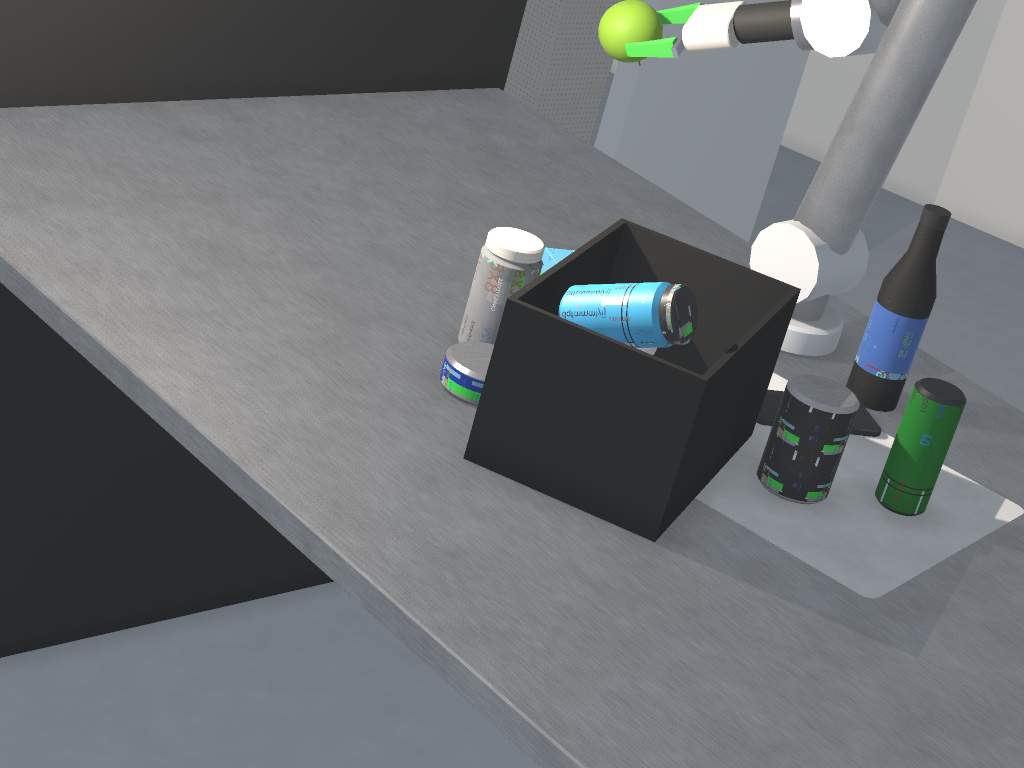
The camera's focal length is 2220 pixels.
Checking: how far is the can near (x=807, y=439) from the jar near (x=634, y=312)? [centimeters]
24 centimetres
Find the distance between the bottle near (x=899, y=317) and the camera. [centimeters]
239 centimetres
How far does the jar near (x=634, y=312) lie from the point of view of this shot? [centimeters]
204 centimetres
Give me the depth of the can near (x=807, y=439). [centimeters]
215 centimetres
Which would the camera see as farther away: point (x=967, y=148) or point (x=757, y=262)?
Point (x=967, y=148)
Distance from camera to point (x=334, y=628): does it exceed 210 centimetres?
Yes
